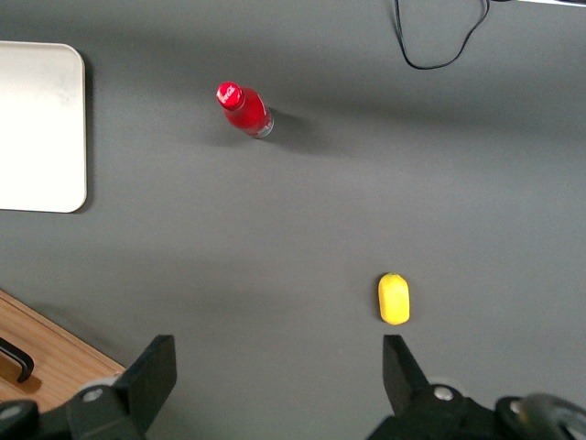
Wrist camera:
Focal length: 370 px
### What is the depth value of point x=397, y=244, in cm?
58.9 cm.

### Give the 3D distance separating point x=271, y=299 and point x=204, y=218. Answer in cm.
17.3 cm.

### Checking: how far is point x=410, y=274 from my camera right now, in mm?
598 mm.

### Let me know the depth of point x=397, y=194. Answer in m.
0.579 m.

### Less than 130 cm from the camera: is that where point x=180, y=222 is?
Yes.

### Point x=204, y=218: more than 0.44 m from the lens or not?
Yes.

